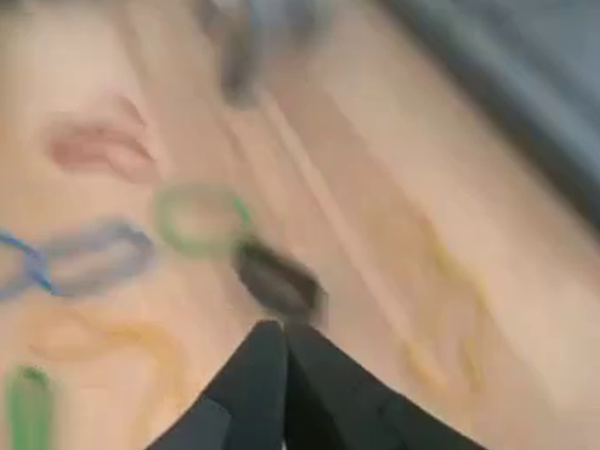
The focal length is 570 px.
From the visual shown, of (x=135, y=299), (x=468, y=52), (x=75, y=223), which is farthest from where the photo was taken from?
(x=468, y=52)

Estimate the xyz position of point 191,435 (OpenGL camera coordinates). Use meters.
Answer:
(-0.012, -0.023, -0.062)

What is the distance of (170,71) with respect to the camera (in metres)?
0.479

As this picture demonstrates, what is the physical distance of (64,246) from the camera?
347 mm

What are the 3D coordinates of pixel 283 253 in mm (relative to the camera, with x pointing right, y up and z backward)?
(-12, -18, -370)

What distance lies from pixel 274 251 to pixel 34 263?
0.495 feet

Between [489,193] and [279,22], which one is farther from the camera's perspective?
[279,22]

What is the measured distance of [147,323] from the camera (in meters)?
0.321

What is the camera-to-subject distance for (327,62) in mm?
514

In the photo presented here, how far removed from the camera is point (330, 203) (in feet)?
1.328

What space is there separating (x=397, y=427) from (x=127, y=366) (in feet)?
0.859

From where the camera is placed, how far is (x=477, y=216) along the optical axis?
0.416 m

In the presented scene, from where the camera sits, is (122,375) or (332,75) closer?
(122,375)

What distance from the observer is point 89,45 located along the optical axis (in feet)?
1.600

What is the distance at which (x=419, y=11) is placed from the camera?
58.0 centimetres

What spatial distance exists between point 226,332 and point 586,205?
0.912 feet

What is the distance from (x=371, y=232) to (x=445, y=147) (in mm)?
112

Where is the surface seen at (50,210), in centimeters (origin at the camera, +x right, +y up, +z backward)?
(-16.6, 1.0, -36.3)

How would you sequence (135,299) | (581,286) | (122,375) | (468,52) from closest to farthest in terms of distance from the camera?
(122,375) → (135,299) → (581,286) → (468,52)

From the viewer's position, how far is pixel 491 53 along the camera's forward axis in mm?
553

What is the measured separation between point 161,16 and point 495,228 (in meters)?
0.347

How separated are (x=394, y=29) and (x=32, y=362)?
1.442 feet

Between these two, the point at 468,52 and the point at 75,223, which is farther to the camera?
the point at 468,52
